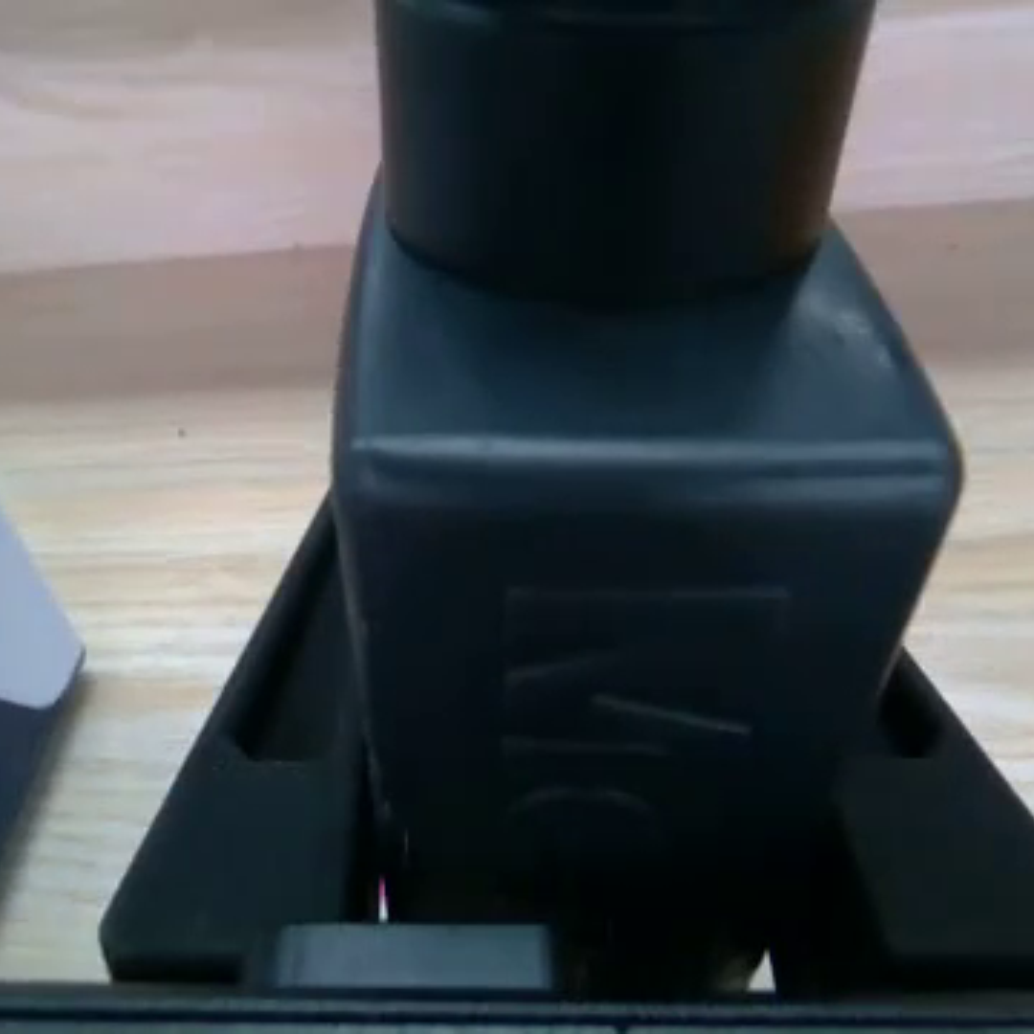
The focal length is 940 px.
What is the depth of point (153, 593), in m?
0.254
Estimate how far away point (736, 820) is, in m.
0.072
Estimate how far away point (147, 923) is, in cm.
6.6
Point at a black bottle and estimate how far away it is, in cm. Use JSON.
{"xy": [650, 455], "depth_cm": 5.4}
